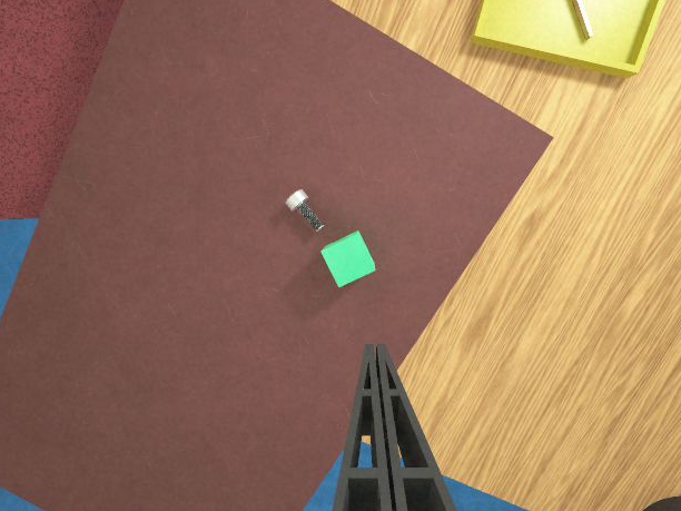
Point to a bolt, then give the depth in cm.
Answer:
[303,208], 26.9 cm

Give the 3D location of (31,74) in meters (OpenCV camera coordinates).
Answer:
(-0.435, -0.256, 0.443)

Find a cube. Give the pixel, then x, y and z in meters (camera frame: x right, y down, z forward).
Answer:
[348,258], at (0.007, 0.003, 0.252)

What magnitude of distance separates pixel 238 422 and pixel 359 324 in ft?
0.55

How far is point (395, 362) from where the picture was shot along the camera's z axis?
11.76 inches

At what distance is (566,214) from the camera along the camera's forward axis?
0.27 m

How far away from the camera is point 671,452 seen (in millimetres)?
292

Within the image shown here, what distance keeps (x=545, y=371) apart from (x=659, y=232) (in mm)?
156

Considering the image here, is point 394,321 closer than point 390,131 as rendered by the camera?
No

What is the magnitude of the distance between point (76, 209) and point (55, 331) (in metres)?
0.13

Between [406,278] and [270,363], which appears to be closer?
[406,278]

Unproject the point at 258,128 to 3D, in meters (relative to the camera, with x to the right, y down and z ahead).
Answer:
(-0.072, -0.112, 0.274)

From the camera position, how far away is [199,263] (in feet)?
0.98

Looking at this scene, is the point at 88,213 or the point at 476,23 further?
the point at 88,213

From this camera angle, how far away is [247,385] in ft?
1.03

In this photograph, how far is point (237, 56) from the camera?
26.6cm

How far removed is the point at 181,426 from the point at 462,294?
31.9cm

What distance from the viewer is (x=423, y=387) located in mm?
301

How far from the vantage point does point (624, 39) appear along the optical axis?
0.24m
